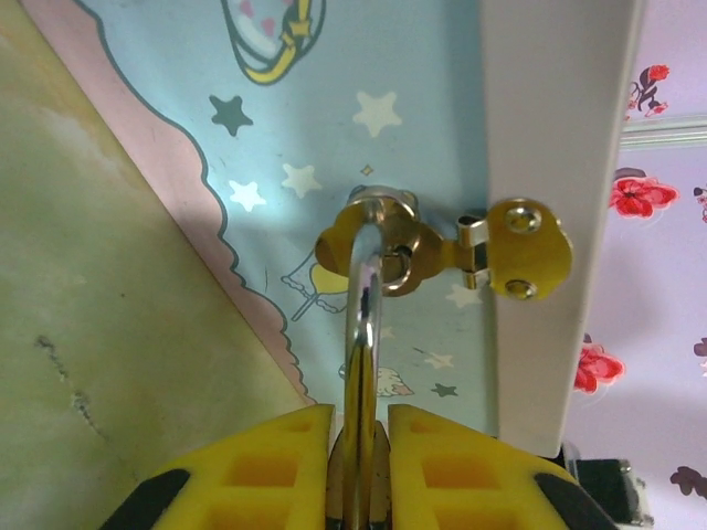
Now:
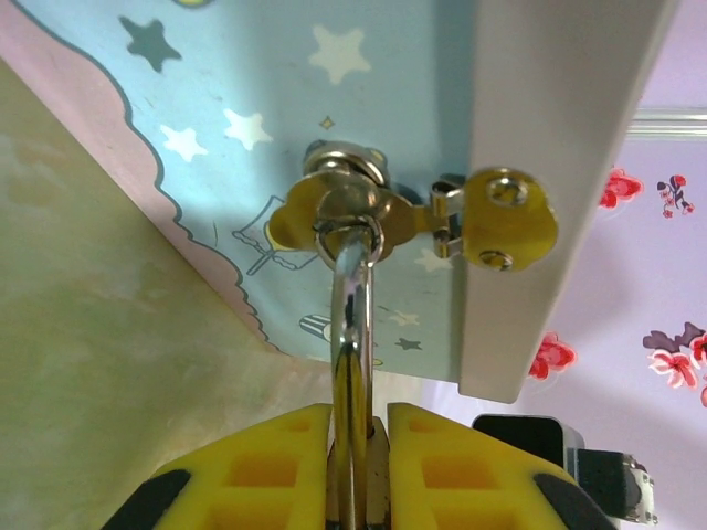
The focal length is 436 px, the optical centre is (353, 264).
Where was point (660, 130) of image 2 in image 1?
[690, 137]
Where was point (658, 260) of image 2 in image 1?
[702, 265]
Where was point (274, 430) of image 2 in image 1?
on the gripper
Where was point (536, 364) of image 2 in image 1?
[583, 378]
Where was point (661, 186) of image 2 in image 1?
[697, 191]
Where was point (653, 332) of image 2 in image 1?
[704, 340]
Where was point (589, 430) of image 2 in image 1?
[645, 442]
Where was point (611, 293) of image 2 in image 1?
[655, 301]
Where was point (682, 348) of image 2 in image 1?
out of view
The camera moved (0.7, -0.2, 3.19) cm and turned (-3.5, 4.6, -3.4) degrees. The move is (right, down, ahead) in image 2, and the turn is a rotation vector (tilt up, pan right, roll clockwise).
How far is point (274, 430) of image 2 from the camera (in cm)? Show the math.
In image 1: it moves with the camera, so can't triangulate
Estimated depth ≈ 7.8 cm
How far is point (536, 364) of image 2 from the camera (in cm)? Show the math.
In image 1: (583, 378)
Lens distortion: small
Without the rotation = (583, 378) rotated by (3.5, -4.6, 3.4) degrees = (531, 358)
Disparity in y = 358 − 364 = -6 px, too small to triangulate
Estimated depth ≈ 60.5 cm
